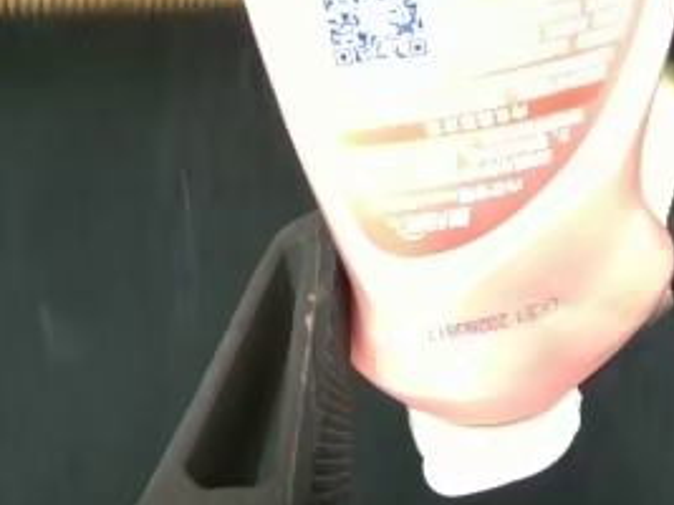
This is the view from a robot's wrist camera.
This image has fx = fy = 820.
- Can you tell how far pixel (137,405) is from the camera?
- 239 mm
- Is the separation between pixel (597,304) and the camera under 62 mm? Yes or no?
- No
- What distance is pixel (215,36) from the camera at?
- 239 mm
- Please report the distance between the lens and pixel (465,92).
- 82 mm
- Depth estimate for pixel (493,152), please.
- 85 mm
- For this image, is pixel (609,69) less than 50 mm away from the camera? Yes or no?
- No
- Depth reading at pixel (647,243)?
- 96 mm
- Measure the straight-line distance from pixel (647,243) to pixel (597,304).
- 10 mm
